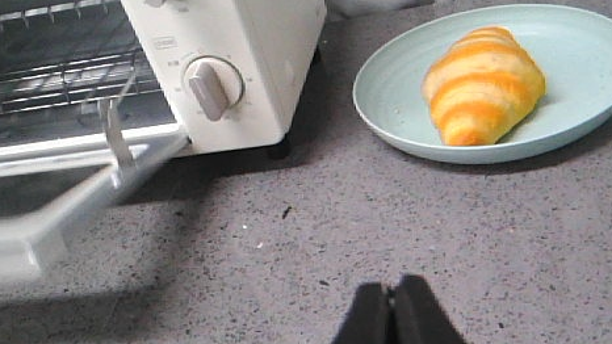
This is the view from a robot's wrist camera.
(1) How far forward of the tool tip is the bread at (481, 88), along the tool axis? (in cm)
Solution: 29.9 cm
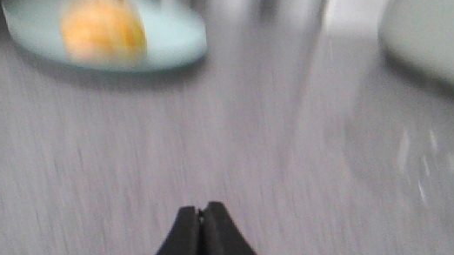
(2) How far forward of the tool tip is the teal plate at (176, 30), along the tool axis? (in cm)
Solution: 42.1 cm
